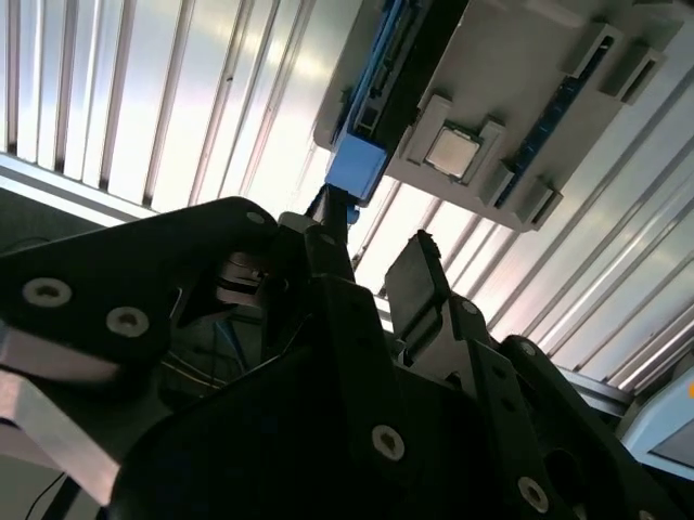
I want to know how far the point at 645,456 is from the camera. Report lengths in cm. 48
Which has the larger distance to the camera, the point at 413,80 or the point at 28,503? point at 28,503
What distance separates the point at 373,158 from the camera, in cm? 20
how far away is the point at 28,503 from the point at 645,456
Report lengths in cm. 132
Compare the depth of the point at 419,243 and the point at 136,365. Which is farther? point at 419,243
distance from camera to the point at 209,408, in cm? 7
From the point at 209,408, how far is the point at 419,243, in cm? 10
